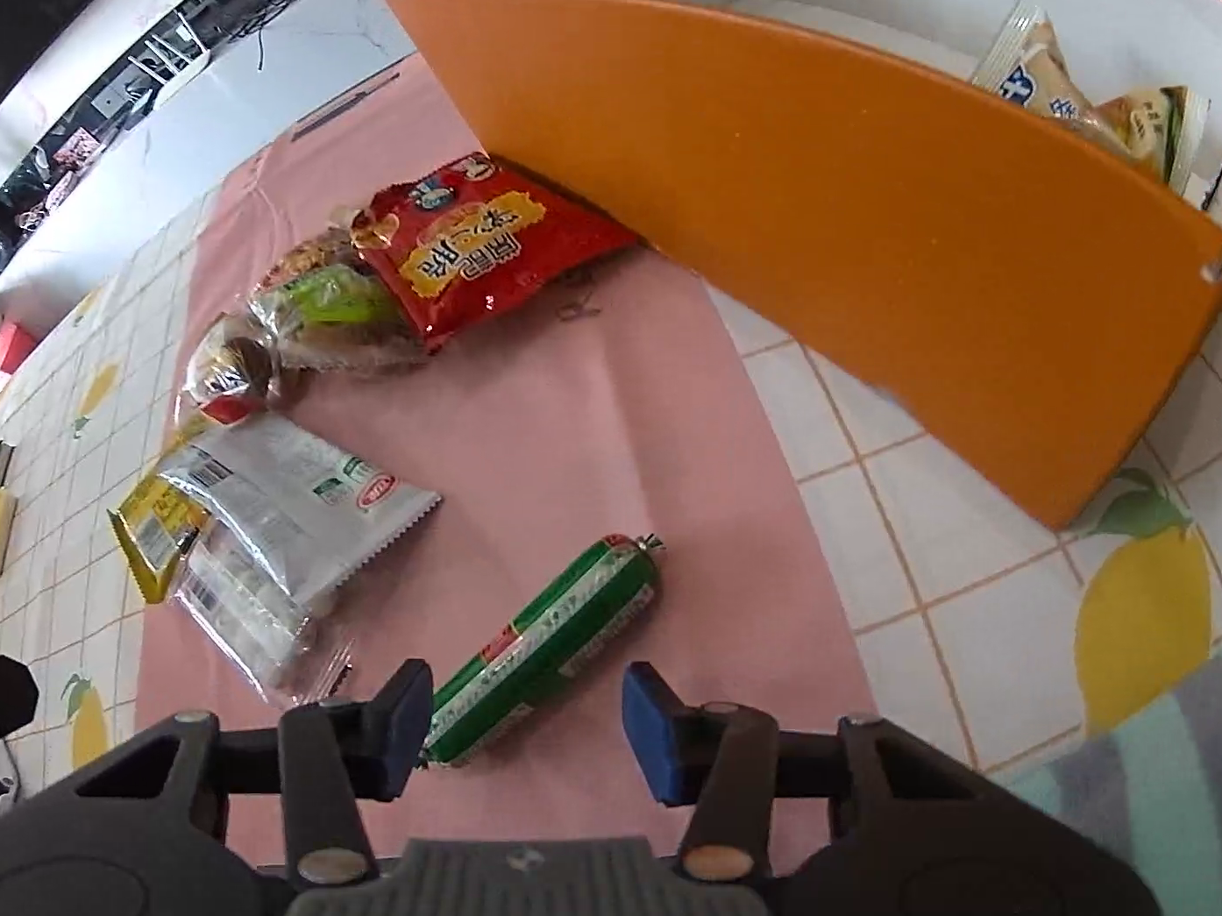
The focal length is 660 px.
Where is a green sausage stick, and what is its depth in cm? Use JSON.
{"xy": [547, 658], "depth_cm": 17.4}
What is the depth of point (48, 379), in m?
0.48
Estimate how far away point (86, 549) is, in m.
0.34
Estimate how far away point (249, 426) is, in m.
0.27
